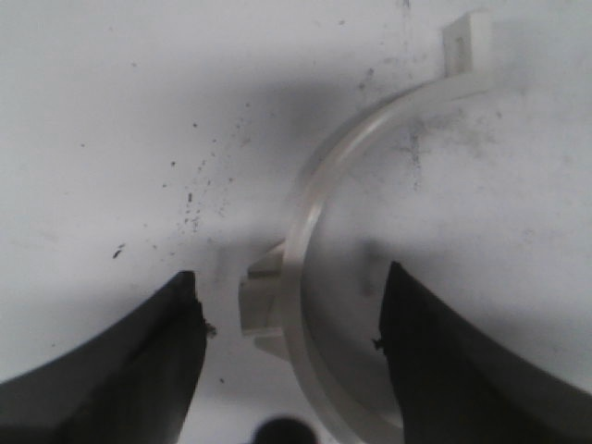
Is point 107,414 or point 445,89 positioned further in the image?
point 445,89

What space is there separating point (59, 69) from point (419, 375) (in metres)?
0.135

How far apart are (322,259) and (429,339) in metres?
0.058

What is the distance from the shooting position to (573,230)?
144 millimetres

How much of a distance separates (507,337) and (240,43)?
12.6 centimetres

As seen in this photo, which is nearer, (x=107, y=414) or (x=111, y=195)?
(x=107, y=414)

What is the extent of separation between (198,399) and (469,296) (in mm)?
95

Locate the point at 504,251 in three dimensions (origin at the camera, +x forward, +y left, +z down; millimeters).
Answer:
(145, -66, 16)

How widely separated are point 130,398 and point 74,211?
0.292ft

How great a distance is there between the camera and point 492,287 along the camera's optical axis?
0.480ft

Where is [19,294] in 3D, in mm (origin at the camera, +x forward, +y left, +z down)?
(149, 90, 30)

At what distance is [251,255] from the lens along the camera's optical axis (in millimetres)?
146

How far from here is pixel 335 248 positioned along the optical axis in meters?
0.146

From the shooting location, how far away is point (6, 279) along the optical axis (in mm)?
149

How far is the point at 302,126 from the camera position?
0.143m

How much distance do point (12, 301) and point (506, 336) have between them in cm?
16.1

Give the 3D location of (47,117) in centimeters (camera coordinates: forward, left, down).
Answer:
(14.4, 7.8, -2.6)

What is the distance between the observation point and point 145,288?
14.8 centimetres

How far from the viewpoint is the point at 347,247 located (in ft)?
0.479

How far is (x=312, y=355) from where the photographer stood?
13.6 cm

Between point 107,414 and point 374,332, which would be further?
point 374,332
